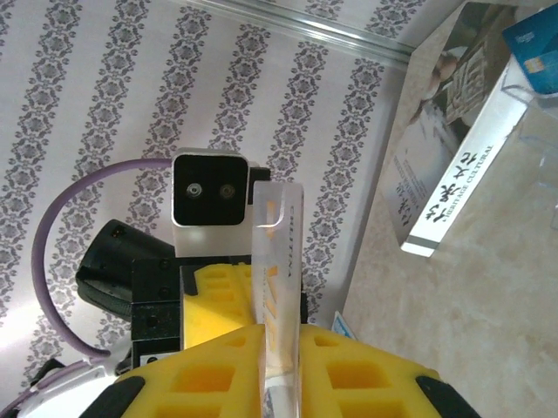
Would a camera move just long enough to touch the pale credit card located at (277, 252) be too short to touch the blue credit card located at (534, 53)?
a. yes
b. no
a.
If I crop a thin strip at a time from the right side, which of the blue credit card located at (534, 53) or the pale credit card located at (277, 252) stays in the picture longer?
a. the blue credit card
b. the pale credit card
b.
Panning which way, right or left, would be a mistake if you want the blue credit card located at (534, 53) centred in the shot?
a. right
b. left
b.
In top-left-origin pixel coordinates, is the y of the blue credit card located at (534, 53) minus the y of the pale credit card located at (277, 252) negative or positive?
a. negative
b. positive
a.
